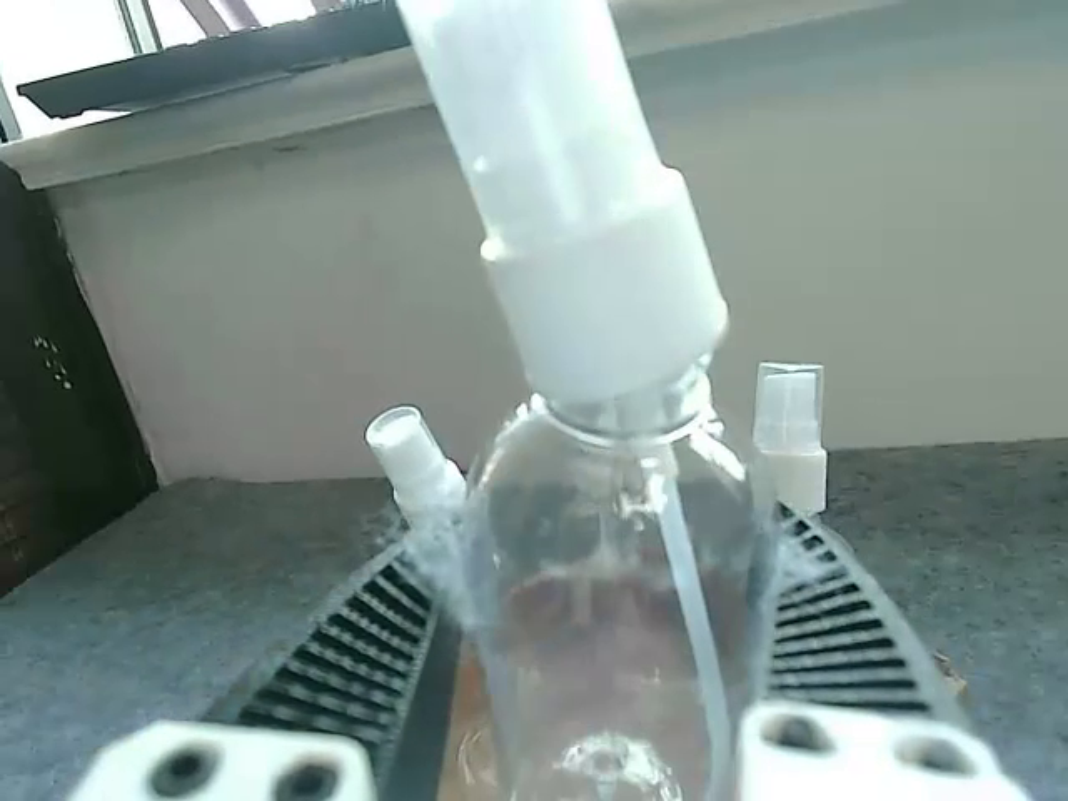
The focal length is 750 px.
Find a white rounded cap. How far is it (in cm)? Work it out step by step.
Pixel: (428, 483)
Opposite edges: (385, 475), (439, 449)
Apparent size = √((439 − 385)² + (475 − 449)²) = 60 px
Actual size ≈ 1.9 cm
Distance from the camera = focal length × actual size ÷ apparent size = 750 × 1.9 ÷ 60 = 23.8 cm
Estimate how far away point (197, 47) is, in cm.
40.4
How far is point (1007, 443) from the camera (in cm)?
41.9
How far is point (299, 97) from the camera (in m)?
0.419
